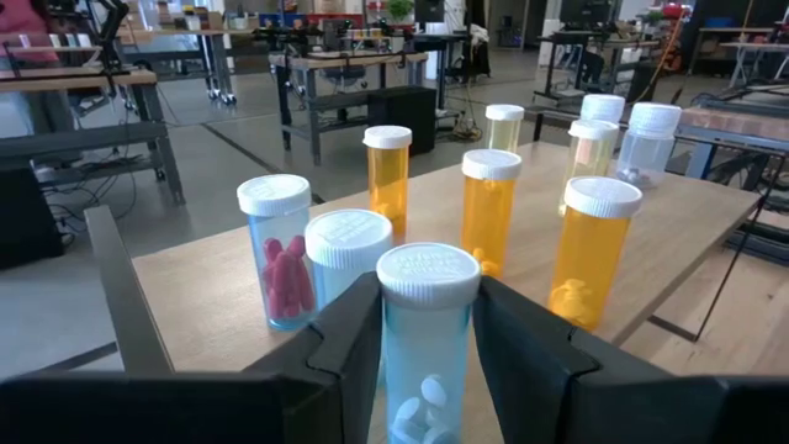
How far does the hand need to go straight ahead to be even with the orange bottles? Tell me briefly. Approximately 8.3 centimeters.
Quick one: fingertip distance to the pale blue bottle? Tell me briefly. Close to 1.5 centimeters.
By how much, and which way, is the orange bottles off to the side of the gripper? Tell me briefly. Probably 3.4 centimeters right.
